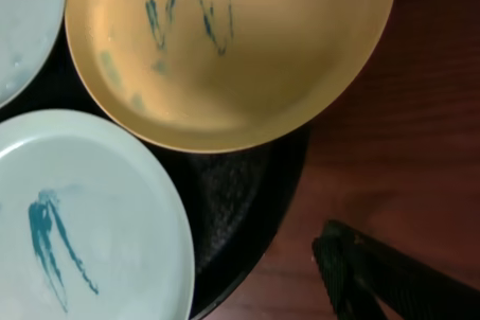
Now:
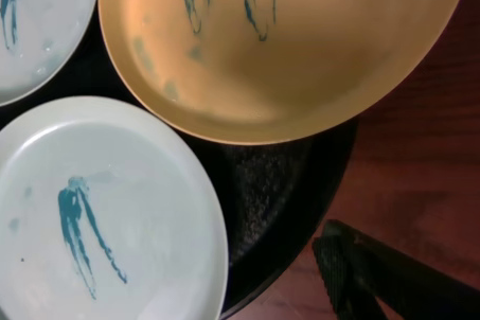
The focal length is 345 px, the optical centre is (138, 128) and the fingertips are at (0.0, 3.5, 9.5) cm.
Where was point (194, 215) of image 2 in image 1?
[162, 224]
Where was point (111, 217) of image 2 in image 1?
[82, 229]
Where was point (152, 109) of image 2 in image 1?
[119, 121]
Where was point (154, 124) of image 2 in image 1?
[121, 136]
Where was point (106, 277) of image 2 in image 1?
[78, 288]
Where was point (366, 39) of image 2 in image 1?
[315, 50]
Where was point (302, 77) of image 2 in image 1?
[259, 88]
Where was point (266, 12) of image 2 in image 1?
[224, 26]
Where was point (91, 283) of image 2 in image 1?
[63, 295]
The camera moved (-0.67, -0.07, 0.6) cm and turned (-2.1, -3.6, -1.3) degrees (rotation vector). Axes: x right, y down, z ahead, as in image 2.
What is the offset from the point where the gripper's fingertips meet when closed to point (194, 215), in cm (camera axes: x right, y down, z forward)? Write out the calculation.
In image 1: (162, 224)
Lens distortion: small
Without the rotation = (162, 224) rotated by (2.1, 3.6, 1.3) degrees = (182, 212)
Disparity in x = 182 - 194 = -12 px
Pixels from centre = 182 - 138 = 44 px
Depth = (focal length × move right - pixels from centre × move ahead) / disparity = (345 × (-0.67) - 44 × 0.6) / (-12) = (-231.15 - 26.4) / (-12) = -257.55 / (-12) = 21.5 cm
Right of the camera = (x - centre x) × depth / focal length = (194 - 138) × 21.5 / 345 = 3.5 cm
Down from the camera = (y - centre y) × depth / focal length = (215 - 128) × 21.5 / 345 = 5.4 cm
From the fingertips = (right, down, depth) - fingertips = (3.5, 5.4, 21.5) - (0.0, 3.5, 9.5) = (3.5, 1.9, 12.0) cm
If I closed now, would that point be between the fingertips? no
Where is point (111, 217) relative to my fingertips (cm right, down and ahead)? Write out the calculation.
In image 1: (82, 229)
Lens distortion: small
Without the rotation = (82, 229) rotated by (2.1, 3.6, 1.3) degrees = (102, 214)
Disparity in x = 102 - 111 = -9 px, too small to triangulate
Depth ≈ 22.3 cm
Right of the camera = (x - centre x) × depth / focal length = (111 - 138) × 22.3 / 345 = -1.7 cm
Down from the camera = (y - centre y) × depth / focal length = (217 - 128) × 22.3 / 345 = 5.8 cm
From the fingertips = (right, down, depth) - fingertips = (-1.7, 5.8, 22.3) - (0.0, 3.5, 9.5) = (-1.7, 2.3, 12.8) cm
If I closed now, would that point be between the fingertips? no
